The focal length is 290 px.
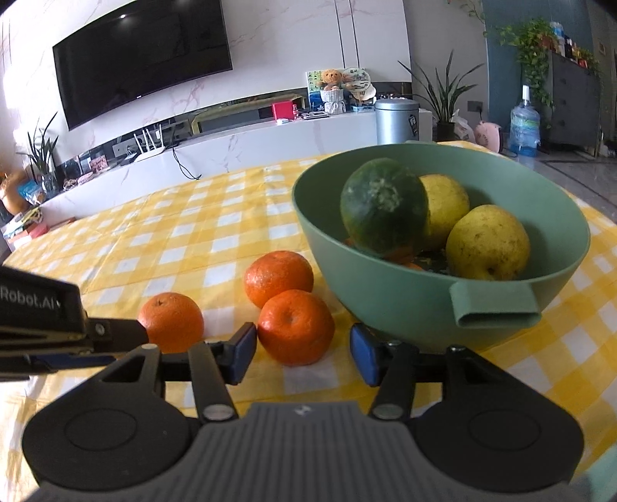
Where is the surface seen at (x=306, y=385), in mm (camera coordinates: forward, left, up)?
(155, -1, -72)

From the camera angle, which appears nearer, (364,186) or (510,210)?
(364,186)

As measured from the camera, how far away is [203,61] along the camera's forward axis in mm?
1350

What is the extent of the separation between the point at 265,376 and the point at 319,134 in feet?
5.438

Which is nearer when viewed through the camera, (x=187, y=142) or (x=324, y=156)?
(x=324, y=156)

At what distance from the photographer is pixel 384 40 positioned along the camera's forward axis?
1492mm

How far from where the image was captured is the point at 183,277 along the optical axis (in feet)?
0.847

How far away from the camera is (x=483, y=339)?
10.5 cm

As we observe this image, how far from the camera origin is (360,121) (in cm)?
158.3

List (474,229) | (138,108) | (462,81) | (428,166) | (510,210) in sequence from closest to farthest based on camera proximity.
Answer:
1. (474,229)
2. (510,210)
3. (428,166)
4. (138,108)
5. (462,81)

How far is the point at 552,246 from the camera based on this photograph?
15.0 centimetres

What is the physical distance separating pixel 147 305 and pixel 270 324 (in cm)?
9.2

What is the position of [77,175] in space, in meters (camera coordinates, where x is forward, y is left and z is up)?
(1.642, 1.753, 0.647)

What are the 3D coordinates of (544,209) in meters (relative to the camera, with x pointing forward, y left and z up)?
(0.162, -0.183, 0.038)

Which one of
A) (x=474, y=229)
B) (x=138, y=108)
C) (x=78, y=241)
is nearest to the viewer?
(x=474, y=229)

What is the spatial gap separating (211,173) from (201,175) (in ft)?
0.199

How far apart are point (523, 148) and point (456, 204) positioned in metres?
2.415

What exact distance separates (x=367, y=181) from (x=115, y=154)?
218.8 cm

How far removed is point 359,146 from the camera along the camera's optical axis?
166.9 cm

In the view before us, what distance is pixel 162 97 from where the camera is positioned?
1493mm

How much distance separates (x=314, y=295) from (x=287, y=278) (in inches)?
1.07

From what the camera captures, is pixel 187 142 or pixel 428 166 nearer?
pixel 428 166

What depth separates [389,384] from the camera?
6.9cm
